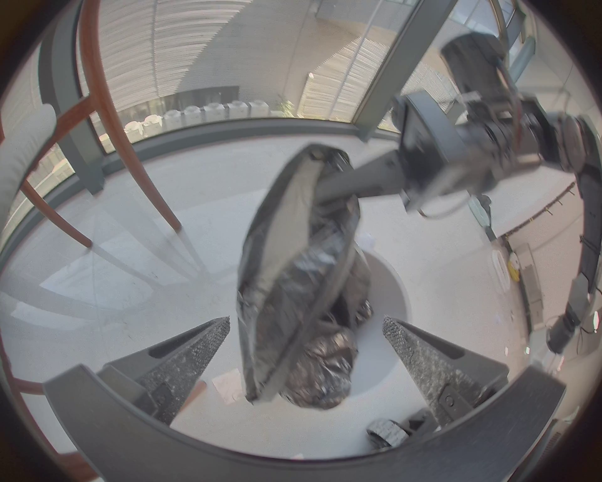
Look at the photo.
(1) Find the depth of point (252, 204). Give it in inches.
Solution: 21.2 in
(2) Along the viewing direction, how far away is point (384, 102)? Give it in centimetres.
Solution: 71.6 cm
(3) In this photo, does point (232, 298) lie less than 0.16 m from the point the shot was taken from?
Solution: no
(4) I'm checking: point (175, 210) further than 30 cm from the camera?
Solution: yes
